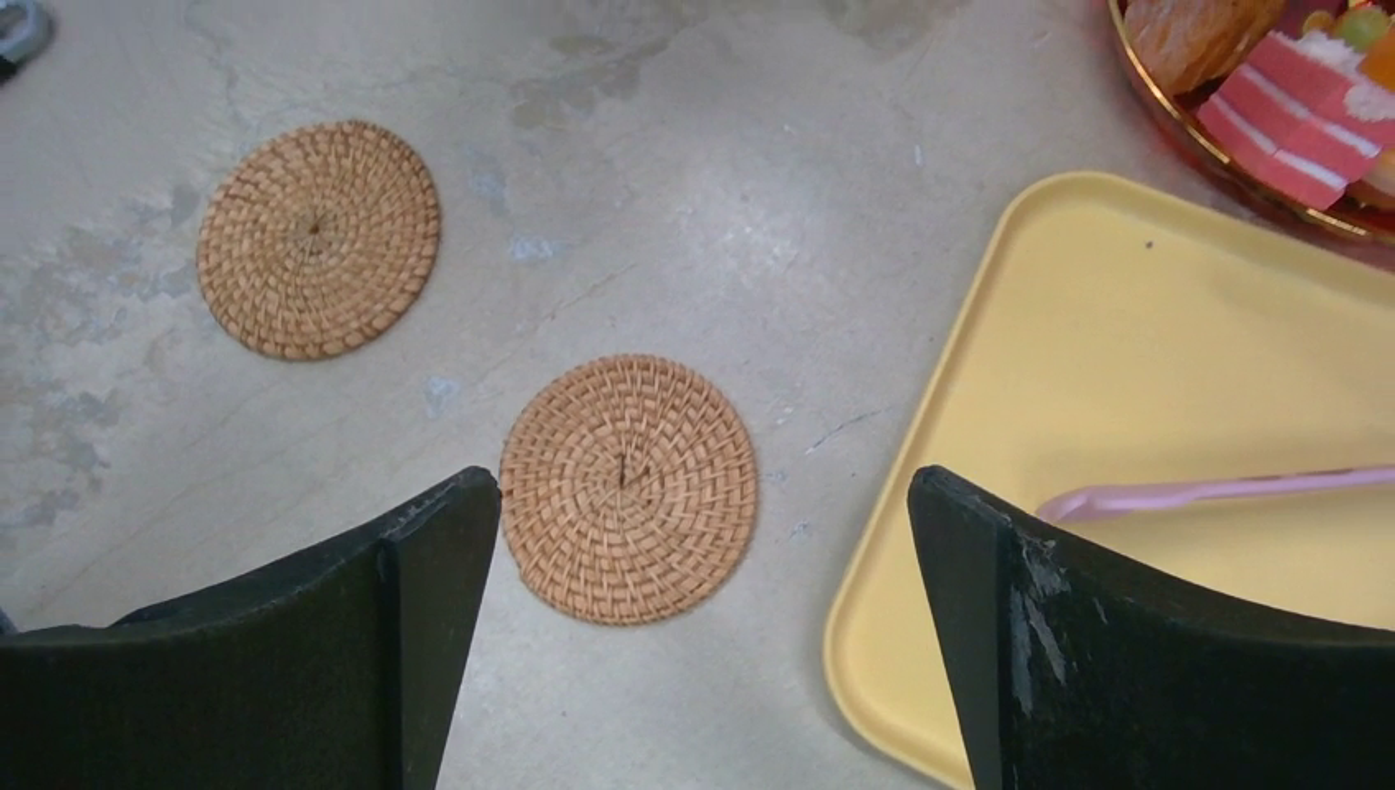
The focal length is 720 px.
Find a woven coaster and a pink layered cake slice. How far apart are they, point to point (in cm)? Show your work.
Woven coaster: at (627, 469), depth ≈ 26.6 cm
Pink layered cake slice: at (1300, 116), depth ≈ 21.4 cm
Difference across the image ≈ 23.7 cm
Depth difference = 26.6 - 21.4 = 5.2 cm
Straight-line distance = √(difference across the image² + depth difference²) = √(23.7² + 5.2²) = 24.3 cm
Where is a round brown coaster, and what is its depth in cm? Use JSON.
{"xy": [321, 221], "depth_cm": 30.0}
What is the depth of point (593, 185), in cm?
29.7
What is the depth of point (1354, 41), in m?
0.225
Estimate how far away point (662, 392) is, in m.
0.272
